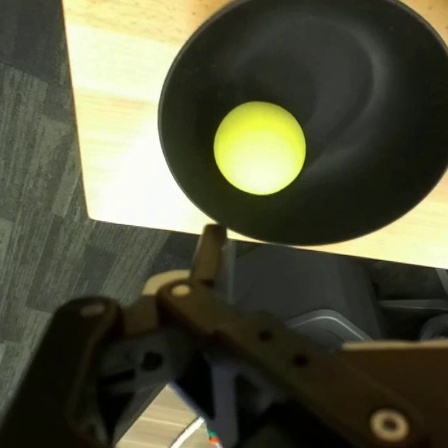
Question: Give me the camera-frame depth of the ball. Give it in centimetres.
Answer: around 26.3 centimetres

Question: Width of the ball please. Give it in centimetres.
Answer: around 5.5 centimetres

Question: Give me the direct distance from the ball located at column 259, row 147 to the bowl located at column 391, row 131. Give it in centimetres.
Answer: around 9.3 centimetres

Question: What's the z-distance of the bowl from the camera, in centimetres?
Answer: around 29.9 centimetres

